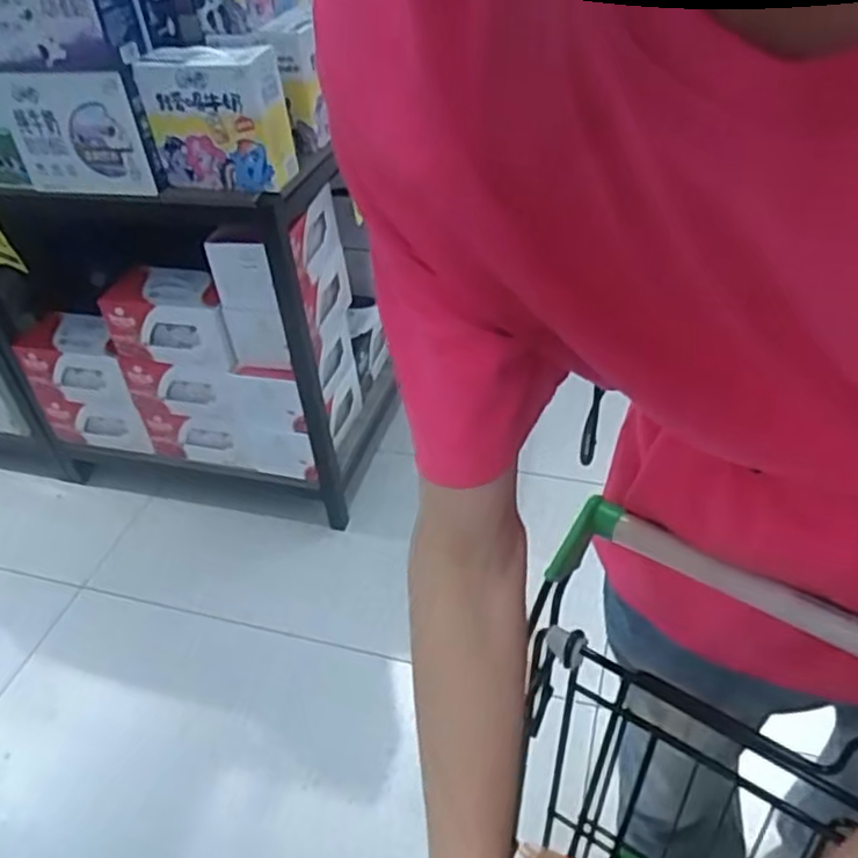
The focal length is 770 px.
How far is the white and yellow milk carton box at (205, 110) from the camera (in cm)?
128.5
